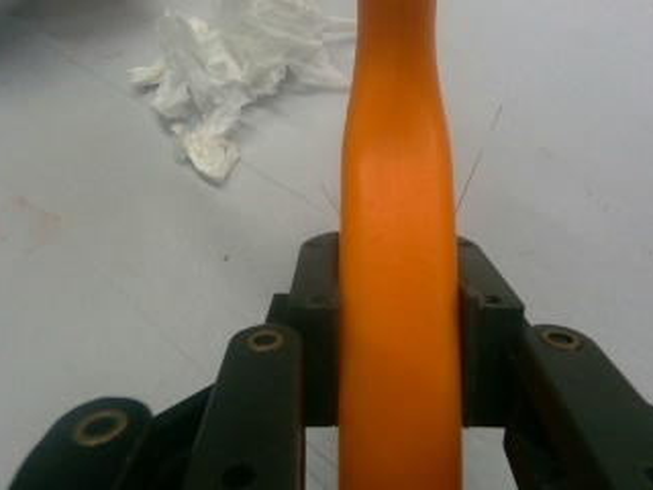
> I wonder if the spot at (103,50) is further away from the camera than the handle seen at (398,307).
Yes
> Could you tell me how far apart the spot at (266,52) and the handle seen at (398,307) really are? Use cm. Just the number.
21
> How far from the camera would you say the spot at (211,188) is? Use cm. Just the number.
24
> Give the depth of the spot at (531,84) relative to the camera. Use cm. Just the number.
23
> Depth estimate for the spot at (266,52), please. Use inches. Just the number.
10
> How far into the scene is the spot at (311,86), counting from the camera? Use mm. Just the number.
263
